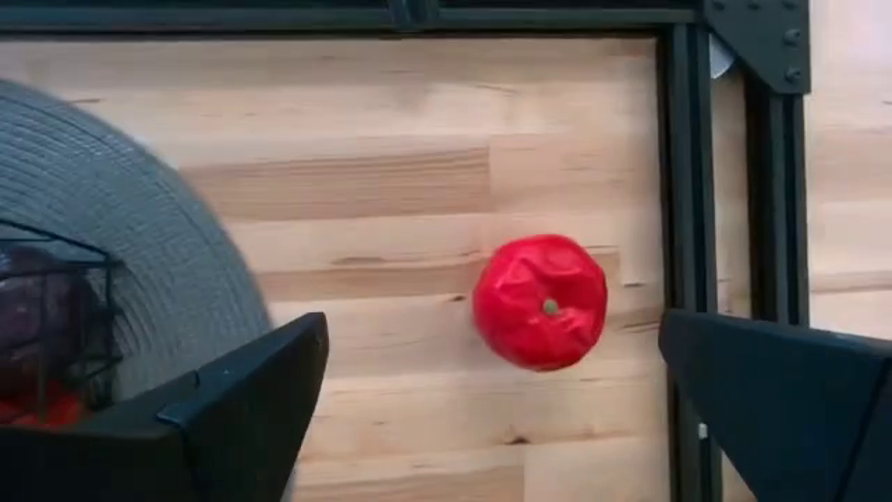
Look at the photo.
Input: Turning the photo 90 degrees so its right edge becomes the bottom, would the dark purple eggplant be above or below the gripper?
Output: Above
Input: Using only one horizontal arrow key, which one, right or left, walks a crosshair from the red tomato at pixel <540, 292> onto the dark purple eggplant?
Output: Left
